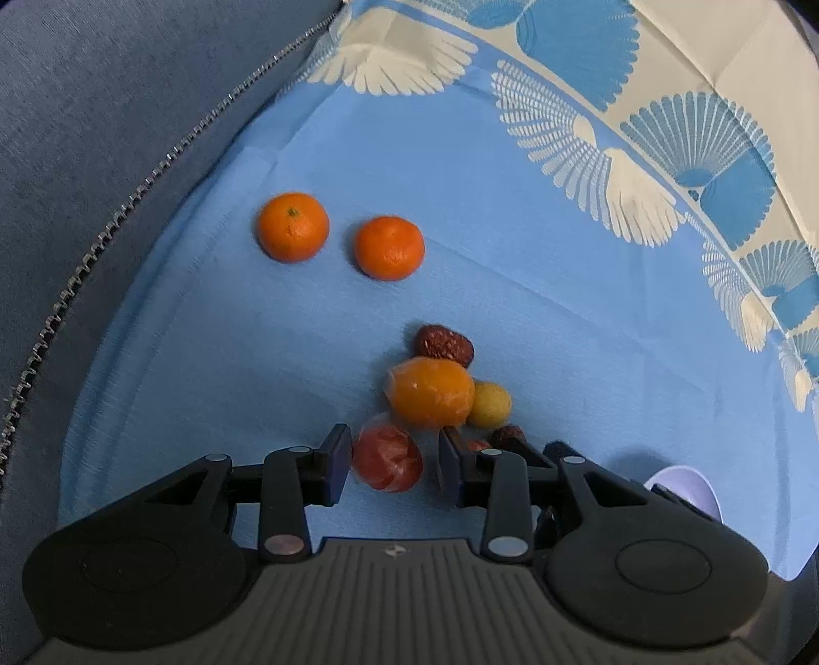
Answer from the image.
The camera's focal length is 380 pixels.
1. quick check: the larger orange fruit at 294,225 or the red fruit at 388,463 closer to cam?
the red fruit
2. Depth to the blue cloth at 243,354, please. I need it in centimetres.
17.8 centimetres
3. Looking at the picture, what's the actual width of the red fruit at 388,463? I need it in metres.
0.030 metres
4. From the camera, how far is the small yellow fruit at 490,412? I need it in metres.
0.192 metres
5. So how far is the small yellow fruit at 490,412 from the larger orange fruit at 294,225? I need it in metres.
0.139 metres
